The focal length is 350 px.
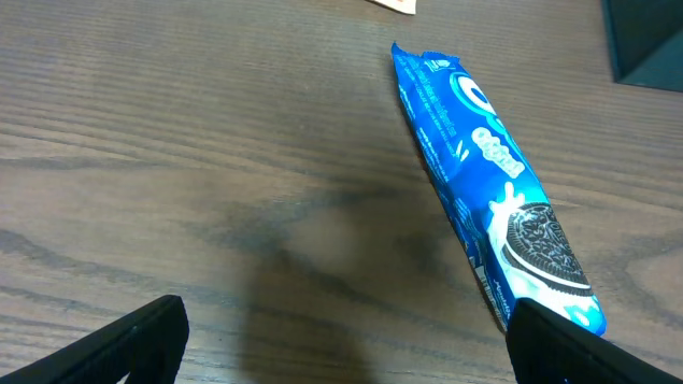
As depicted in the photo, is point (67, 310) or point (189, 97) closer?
point (67, 310)

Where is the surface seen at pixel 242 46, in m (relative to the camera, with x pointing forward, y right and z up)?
(0.244, -0.069, 0.102)

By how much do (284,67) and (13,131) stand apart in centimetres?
17.2

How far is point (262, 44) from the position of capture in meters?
0.24

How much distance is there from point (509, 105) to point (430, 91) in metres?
0.08

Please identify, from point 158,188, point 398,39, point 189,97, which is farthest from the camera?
point 398,39

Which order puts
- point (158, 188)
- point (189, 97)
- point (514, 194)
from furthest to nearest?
point (189, 97), point (158, 188), point (514, 194)

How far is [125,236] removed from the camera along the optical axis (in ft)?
0.64

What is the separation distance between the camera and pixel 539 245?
15.6 centimetres

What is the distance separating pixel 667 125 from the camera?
23.1 centimetres

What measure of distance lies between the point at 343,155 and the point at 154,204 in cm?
11.4

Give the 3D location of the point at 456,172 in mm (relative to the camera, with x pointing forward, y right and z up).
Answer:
(181, 60, 10)

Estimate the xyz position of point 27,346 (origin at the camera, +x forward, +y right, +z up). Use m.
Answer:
(0.173, -0.155, -0.077)

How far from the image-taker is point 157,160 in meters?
0.21

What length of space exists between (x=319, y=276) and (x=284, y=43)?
0.536ft

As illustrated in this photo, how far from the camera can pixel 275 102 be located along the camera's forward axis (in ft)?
0.75

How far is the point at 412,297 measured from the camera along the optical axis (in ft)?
0.61

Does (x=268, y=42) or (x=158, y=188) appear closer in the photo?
(x=158, y=188)

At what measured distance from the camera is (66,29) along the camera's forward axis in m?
0.24

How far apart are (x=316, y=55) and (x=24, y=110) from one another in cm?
19.0

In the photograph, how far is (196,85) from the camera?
23.1 centimetres

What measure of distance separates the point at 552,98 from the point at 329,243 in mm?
182

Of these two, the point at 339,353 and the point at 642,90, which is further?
the point at 642,90
